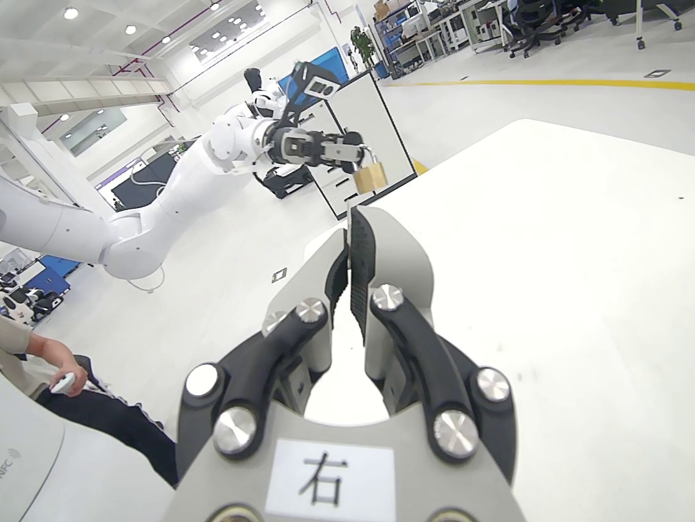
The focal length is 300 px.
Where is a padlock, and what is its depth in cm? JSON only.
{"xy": [369, 179], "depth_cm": 39.0}
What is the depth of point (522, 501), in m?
0.196
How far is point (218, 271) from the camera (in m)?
2.813
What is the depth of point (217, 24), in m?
5.600
